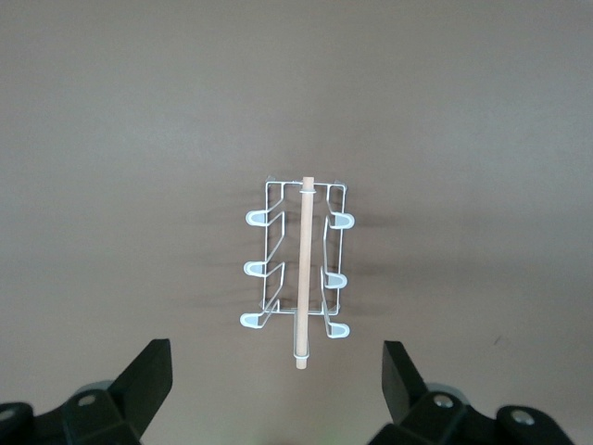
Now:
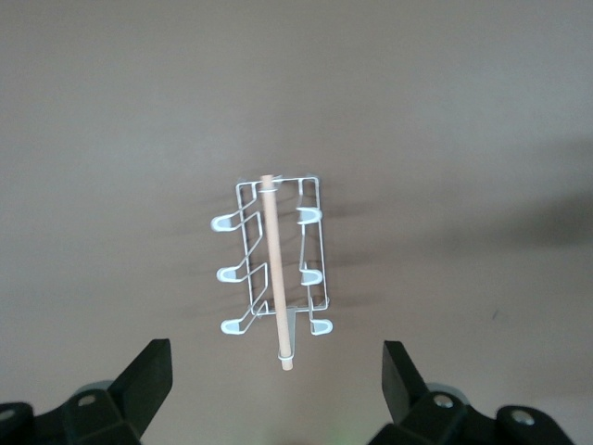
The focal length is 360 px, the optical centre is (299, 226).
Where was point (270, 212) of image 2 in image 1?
[307, 213]
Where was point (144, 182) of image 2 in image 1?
[174, 168]
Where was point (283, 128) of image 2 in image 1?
[319, 134]
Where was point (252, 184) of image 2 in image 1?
[281, 183]
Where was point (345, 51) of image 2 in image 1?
[387, 68]
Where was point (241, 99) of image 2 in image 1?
[281, 100]
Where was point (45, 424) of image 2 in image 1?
on the gripper
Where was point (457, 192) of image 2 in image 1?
[477, 216]
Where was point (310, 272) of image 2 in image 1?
[335, 275]
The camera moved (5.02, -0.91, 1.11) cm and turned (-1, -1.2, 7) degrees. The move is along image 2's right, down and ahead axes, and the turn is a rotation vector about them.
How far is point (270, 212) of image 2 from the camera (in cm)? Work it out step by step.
Same point in image 1: (307, 213)
Lens distortion: small
Without the rotation = (307, 213) rotated by (1, 1.2, -7) degrees = (313, 205)
Disparity in x = 313 - 270 = 43 px
Pixels from centre = 313 - 299 = 14 px
Depth = (focal length × move right - pixels from centre × move ahead) / disparity = (360 × 5.02 - 14 × 1.11) / 43 = (1807.2 - 15.54) / 43 = 1791.66 / 43 = 41.7 cm
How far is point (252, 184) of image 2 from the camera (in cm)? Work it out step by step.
Same point in image 1: (281, 183)
Lens distortion: small
Without the rotation = (281, 183) rotated by (1, 1.2, -7) degrees = (283, 179)
Disparity in x = 283 - 252 = 31 px
Pixels from centre = 283 - 299 = -16 px
Depth = (focal length × move right - pixels from centre × move ahead) / disparity = (360 × 5.02 - (-16) × 1.11) / 31 = (1807.2 - (-17.76)) / 31 = 1824.96 / 31 = 58.9 cm
